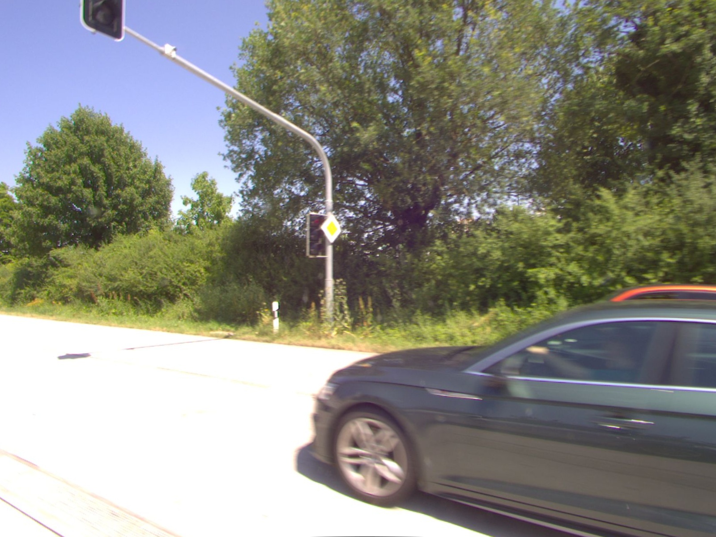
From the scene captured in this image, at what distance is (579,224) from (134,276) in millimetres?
19330

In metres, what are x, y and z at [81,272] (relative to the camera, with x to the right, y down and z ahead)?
(-15.96, 0.21, 25.64)

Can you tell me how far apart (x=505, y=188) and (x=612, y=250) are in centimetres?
325

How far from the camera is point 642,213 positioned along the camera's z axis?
1164 cm

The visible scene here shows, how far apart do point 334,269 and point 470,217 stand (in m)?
5.46

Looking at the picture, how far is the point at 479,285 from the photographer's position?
12.8m

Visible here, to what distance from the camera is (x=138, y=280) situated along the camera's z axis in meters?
21.6

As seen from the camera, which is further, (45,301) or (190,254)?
(45,301)

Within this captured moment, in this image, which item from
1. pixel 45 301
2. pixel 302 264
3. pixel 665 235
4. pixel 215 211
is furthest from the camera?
pixel 45 301

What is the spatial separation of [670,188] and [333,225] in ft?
31.0

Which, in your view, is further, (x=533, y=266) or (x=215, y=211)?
(x=215, y=211)

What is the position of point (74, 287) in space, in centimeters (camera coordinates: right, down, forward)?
(-1729, 112, 2704)

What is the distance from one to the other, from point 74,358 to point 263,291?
26.0 ft

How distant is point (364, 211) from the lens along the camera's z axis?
17247 millimetres

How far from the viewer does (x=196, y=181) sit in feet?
79.8

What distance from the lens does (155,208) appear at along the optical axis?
34.3m

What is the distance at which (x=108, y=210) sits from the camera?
31.1 m

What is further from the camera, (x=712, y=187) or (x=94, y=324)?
(x=94, y=324)

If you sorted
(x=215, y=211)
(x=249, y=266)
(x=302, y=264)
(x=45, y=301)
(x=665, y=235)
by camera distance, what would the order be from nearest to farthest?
(x=665, y=235)
(x=302, y=264)
(x=249, y=266)
(x=215, y=211)
(x=45, y=301)

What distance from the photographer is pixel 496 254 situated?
12.1 m

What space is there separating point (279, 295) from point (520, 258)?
9.12m

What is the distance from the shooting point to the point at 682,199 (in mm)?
11114

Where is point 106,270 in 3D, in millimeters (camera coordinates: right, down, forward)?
(-12965, 87, 22936)
